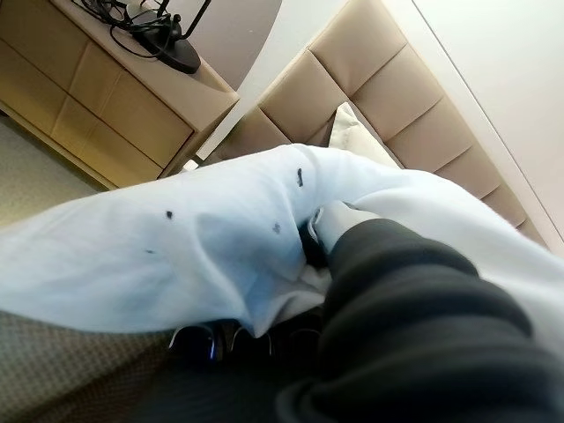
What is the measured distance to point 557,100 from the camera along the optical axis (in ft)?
2.620

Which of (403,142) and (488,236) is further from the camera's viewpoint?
(403,142)

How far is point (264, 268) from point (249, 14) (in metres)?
0.877

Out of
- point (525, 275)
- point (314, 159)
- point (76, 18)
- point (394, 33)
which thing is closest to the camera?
point (525, 275)

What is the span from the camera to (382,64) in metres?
0.726

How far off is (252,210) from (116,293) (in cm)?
4.7

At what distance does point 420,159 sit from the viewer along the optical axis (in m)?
0.843

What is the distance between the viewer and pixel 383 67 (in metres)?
0.728

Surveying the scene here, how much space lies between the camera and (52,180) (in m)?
0.619

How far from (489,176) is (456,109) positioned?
254mm

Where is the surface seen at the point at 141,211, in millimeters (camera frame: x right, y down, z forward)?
(-42, -2, 80)

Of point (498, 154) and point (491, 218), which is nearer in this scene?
point (491, 218)

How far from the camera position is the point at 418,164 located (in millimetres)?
853

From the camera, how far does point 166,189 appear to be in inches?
3.35

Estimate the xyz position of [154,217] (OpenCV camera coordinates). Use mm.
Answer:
(-37, 0, 80)

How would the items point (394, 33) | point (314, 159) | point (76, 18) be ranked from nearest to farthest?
point (314, 159) < point (76, 18) < point (394, 33)

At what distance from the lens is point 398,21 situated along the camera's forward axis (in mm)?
713

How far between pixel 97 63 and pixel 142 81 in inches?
3.41

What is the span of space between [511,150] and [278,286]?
111.1 centimetres

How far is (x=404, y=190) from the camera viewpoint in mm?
97

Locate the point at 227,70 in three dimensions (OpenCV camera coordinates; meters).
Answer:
(-0.162, -0.444, 0.810)

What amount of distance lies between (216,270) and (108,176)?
2.285 ft

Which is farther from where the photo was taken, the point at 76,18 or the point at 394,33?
the point at 394,33
